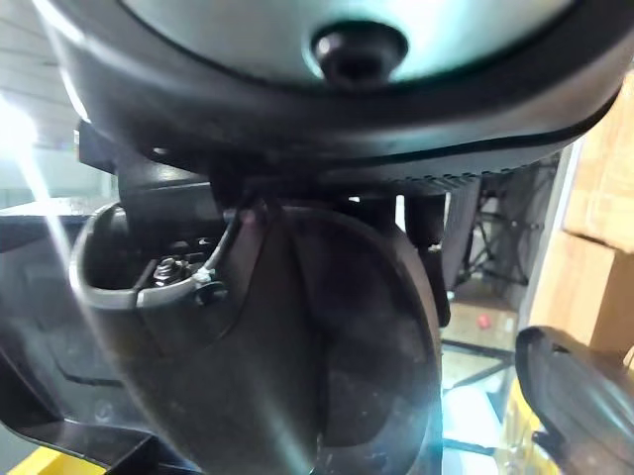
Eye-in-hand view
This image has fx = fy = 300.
estimated depth of pixel column 494, row 118	4.9 centimetres
measured distance pixel column 433, row 270 to pixel column 100, row 322	11.7 centimetres
depth at pixel column 167, row 343	5.9 centimetres
